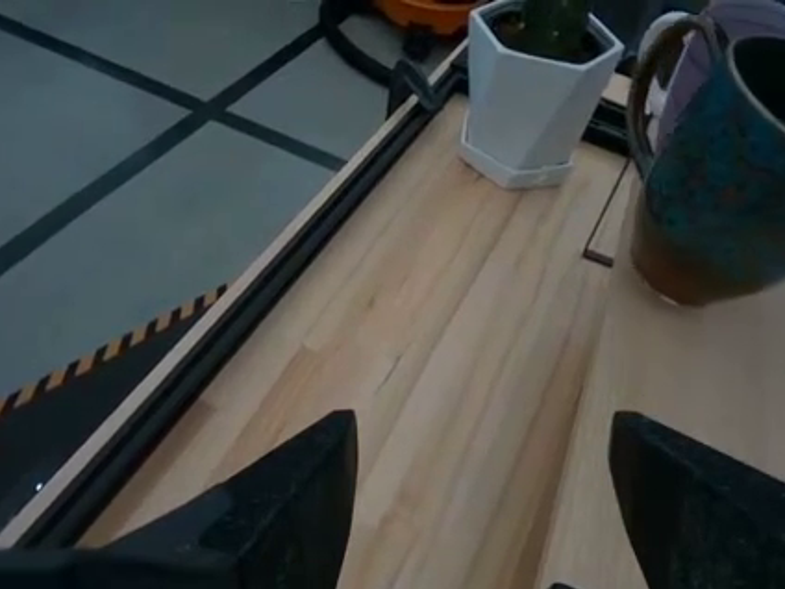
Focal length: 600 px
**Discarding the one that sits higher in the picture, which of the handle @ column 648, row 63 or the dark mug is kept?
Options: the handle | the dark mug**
the dark mug

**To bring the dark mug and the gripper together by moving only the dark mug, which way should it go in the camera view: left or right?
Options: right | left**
left

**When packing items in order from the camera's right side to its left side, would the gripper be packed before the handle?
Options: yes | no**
no

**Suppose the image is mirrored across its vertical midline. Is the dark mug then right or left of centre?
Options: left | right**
left

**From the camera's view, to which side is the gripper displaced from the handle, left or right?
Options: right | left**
left

